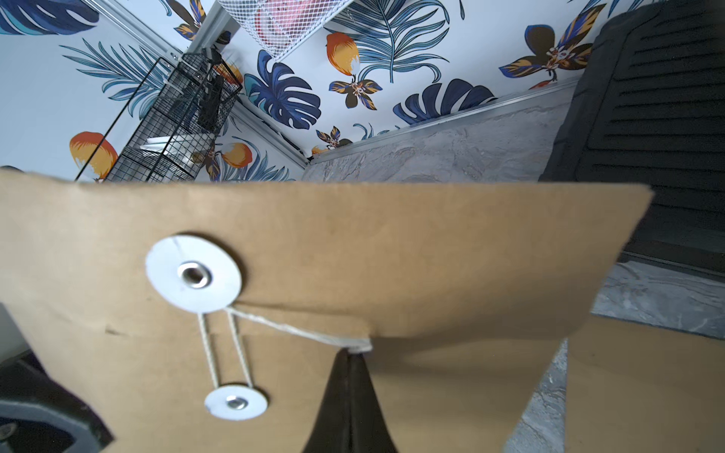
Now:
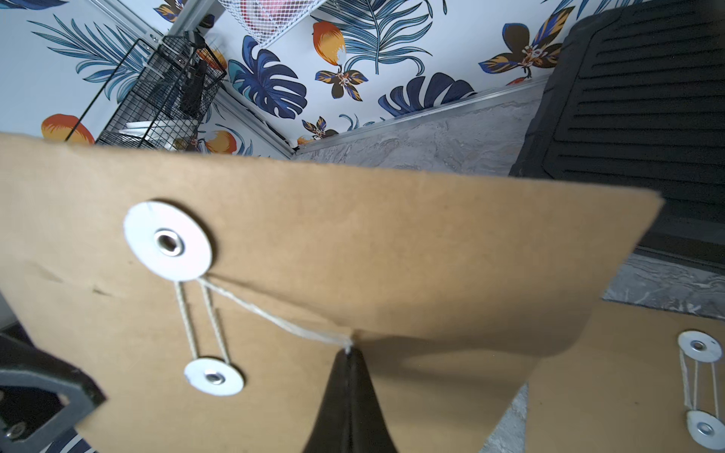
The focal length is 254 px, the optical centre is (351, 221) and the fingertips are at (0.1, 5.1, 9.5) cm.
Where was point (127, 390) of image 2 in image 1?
[138, 429]
